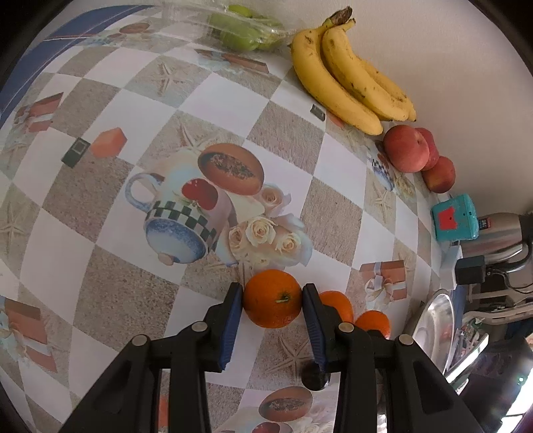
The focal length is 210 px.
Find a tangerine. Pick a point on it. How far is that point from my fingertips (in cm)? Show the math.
Where the fingertips would meet: pixel (269, 287), depth ≈ 13.1 cm
Tangerine: pixel (272, 293), depth ≈ 11.0 cm
Forward = object depth − fingertip depth = 11.0 − 13.1 = -2.1 cm
Right of the fingertips ≈ 0.2 cm
Down from the fingertips ≈ -0.2 cm
Distance = √(forward² + right² + down²) = √((-2.1)² + 0.2² + (-0.2)²) = 2.1 cm
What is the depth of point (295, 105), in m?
0.186
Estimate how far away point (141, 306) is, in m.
0.105
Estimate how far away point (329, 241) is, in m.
0.172
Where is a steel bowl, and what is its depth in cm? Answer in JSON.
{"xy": [430, 326], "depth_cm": 24.2}
